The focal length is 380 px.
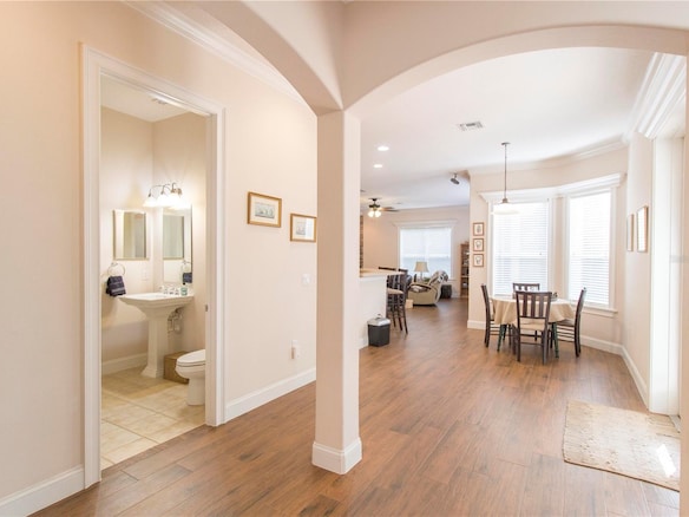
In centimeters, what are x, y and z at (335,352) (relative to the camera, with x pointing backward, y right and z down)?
(-229, -6, 57)

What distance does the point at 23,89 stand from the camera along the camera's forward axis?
1.84 m

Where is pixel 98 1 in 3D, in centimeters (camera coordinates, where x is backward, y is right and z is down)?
(-211, -141, -147)

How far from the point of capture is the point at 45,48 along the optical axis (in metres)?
1.91

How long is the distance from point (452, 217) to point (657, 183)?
846cm

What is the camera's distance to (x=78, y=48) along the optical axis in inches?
79.8

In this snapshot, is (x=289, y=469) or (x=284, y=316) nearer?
(x=289, y=469)

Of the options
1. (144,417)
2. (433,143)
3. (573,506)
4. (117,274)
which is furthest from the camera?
(433,143)

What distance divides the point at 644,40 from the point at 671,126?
1.86 m

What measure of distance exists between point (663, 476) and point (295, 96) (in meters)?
3.98

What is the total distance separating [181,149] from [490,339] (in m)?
5.13

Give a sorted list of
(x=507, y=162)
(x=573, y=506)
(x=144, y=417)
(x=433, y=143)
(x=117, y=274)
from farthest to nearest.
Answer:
(x=507, y=162)
(x=433, y=143)
(x=117, y=274)
(x=144, y=417)
(x=573, y=506)

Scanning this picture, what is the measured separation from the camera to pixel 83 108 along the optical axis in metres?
2.04

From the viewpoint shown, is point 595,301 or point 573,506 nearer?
point 573,506

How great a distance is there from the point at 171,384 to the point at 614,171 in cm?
608

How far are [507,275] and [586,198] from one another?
1702 mm

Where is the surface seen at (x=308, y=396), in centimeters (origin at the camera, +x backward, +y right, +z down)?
(-351, -34, 129)

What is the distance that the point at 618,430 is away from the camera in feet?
9.69

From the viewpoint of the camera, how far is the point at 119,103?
3.84m

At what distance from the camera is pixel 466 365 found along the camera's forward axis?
15.0 feet

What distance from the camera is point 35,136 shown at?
74.2 inches

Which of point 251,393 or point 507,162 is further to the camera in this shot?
point 507,162

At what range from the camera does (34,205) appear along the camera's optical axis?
6.18 ft
